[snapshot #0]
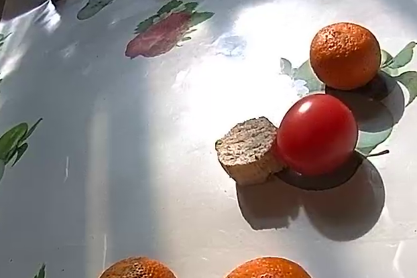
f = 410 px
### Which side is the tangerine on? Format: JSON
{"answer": "right"}

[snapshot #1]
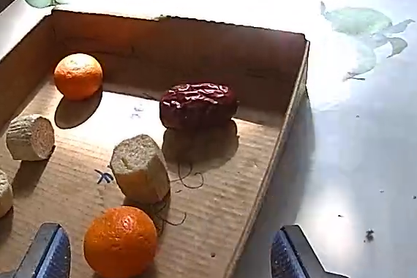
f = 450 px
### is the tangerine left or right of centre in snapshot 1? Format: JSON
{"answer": "left"}

